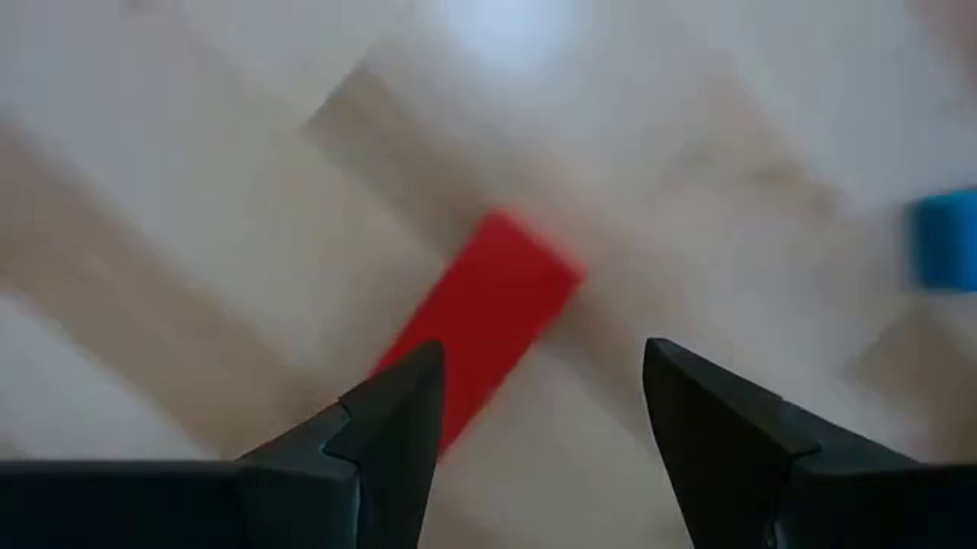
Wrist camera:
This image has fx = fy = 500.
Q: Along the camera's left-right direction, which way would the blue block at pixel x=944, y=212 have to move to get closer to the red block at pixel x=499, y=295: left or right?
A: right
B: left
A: B
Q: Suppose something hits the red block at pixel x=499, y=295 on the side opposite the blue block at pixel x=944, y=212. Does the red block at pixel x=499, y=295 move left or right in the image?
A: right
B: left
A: A
